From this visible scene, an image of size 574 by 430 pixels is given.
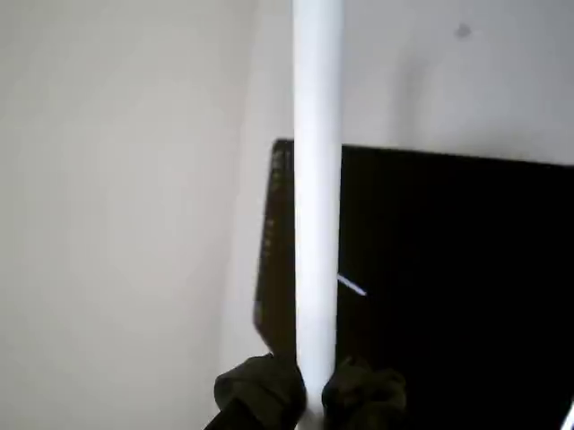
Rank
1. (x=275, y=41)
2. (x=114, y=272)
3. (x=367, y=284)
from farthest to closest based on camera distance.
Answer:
(x=114, y=272)
(x=275, y=41)
(x=367, y=284)

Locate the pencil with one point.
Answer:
(318,179)

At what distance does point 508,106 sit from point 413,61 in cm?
6.4

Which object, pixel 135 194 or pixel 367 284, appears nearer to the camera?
pixel 367 284

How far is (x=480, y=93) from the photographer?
0.483ft

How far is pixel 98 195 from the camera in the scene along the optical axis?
1.273 feet

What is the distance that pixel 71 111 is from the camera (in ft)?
1.142

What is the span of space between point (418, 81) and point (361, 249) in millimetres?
100

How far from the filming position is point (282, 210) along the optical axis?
0.289 m

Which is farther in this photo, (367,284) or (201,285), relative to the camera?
(201,285)

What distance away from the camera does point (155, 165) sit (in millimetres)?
404

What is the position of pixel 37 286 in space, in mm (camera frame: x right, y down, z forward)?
(-282, 64, 392)

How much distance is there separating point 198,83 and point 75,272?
290mm

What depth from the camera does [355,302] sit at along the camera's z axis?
189mm

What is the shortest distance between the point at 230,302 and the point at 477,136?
38.7 centimetres

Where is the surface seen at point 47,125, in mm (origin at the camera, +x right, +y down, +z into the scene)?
(-236, -121, 344)

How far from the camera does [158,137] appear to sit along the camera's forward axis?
39.5 cm

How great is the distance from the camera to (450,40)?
0.158 meters
